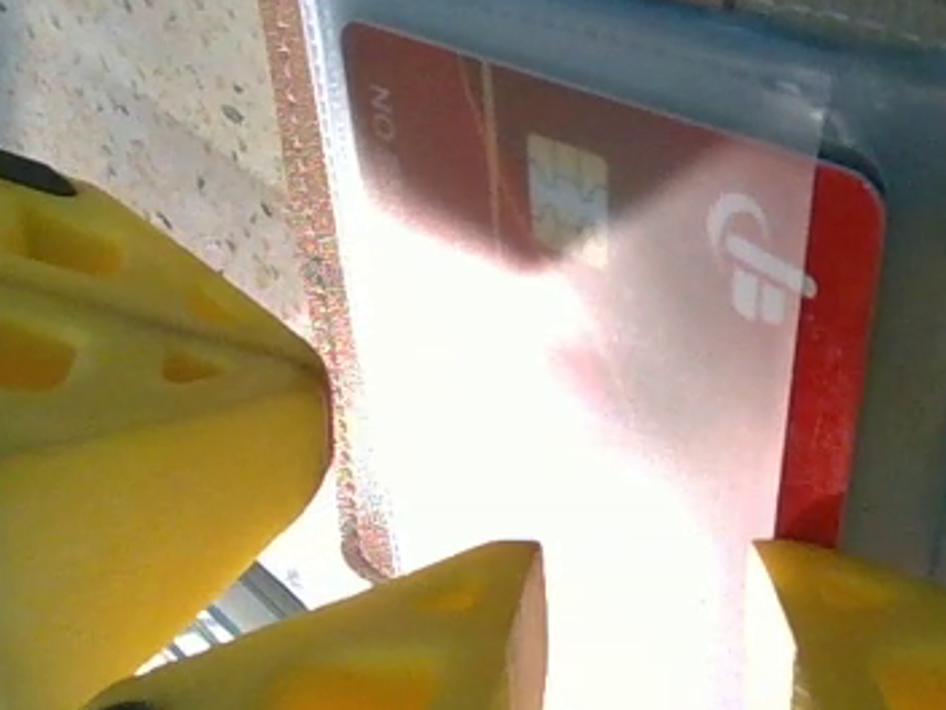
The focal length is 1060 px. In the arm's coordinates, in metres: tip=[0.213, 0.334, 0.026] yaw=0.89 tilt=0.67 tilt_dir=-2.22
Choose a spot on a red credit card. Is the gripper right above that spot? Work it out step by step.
Red credit card: pixel (611, 297)
Going straight down, the gripper lands at: (702, 534)
Offset right in the image ≈ -0.010 m
Offset up in the image ≈ 0.022 m
Image right, in the arm's axes = (cos(yaw), sin(yaw)) = (cos(0.89), sin(0.89)) = (0.629, 0.777)
Image up, in the arm's axes = (-sin(yaw), cos(yaw)) = (-0.777, 0.629)
Move = offset right · image right + offset up · image up = -0.010 · (0.629, 0.777) + 0.022 · (-0.777, 0.629) = (-0.023, 0.006) m
New position = tip + move = (0.213, 0.334) + (-0.023, 0.006) = (0.190, 0.340) m
Length of the move = √((-0.023)² + 0.006²) = 0.024 m
Lined up (within 0.02 m)? 0.024 ≥ 0.02, so no
